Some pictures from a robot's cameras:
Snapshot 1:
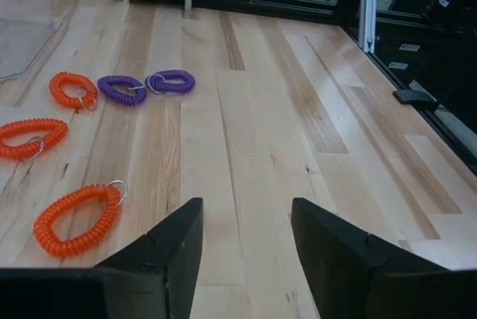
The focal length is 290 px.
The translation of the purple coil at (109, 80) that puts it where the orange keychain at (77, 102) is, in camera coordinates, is 21 mm left, 30 mm down and 30 mm back.
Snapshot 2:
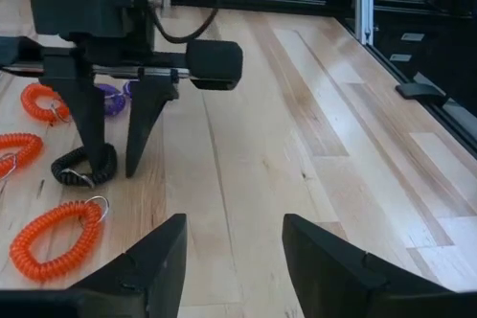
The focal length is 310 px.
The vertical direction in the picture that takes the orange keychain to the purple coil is up.
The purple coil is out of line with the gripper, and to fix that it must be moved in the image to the right.
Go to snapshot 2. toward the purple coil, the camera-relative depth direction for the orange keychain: farther
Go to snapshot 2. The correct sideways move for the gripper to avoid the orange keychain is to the right.
